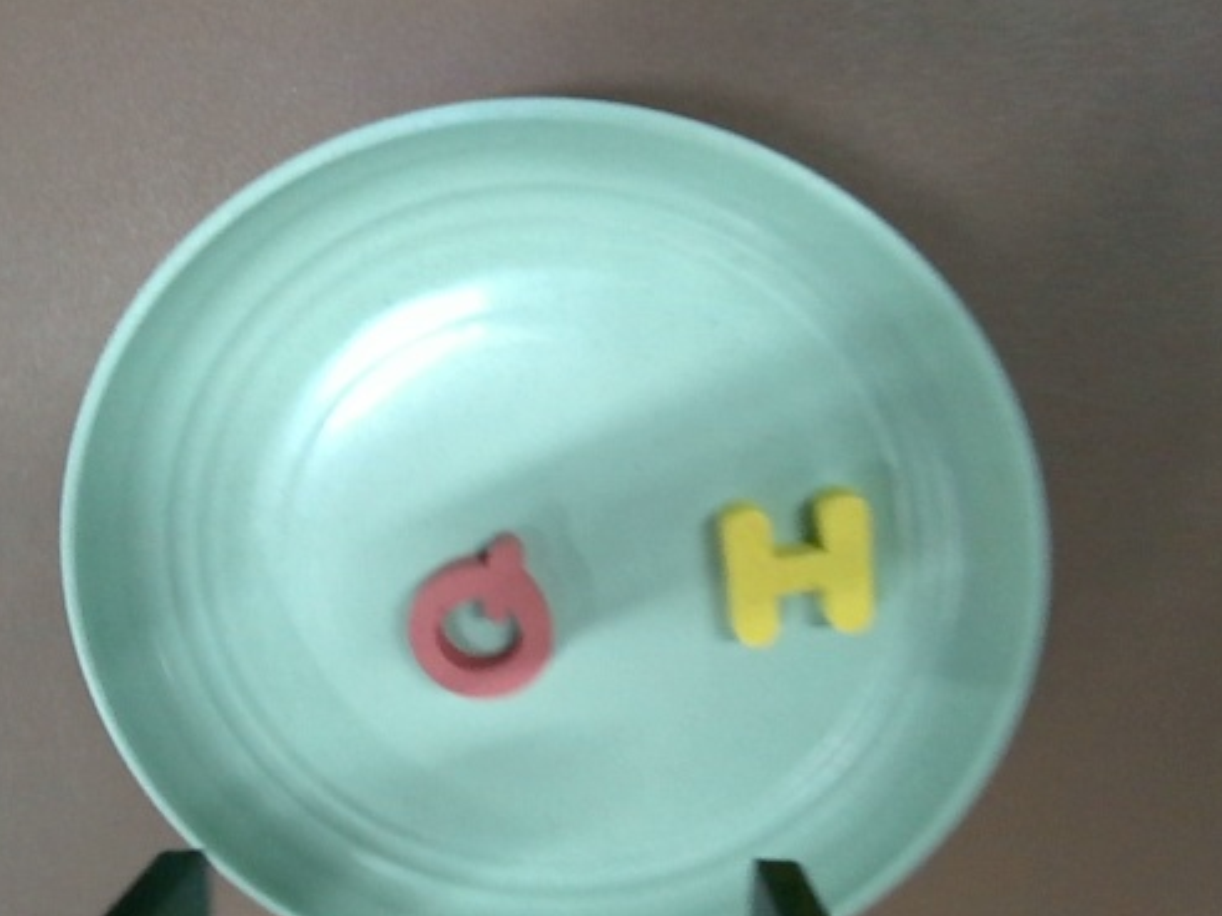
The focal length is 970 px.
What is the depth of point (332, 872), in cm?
23.8
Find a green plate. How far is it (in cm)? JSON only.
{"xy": [187, 688], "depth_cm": 22.5}
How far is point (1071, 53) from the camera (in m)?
0.178
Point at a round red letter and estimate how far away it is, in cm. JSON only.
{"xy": [479, 621], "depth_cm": 22.0}
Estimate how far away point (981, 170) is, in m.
0.187
